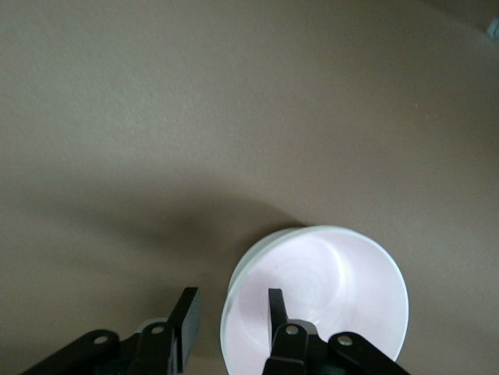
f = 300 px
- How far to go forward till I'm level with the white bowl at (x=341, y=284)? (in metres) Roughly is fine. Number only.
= 0.05
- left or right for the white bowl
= right
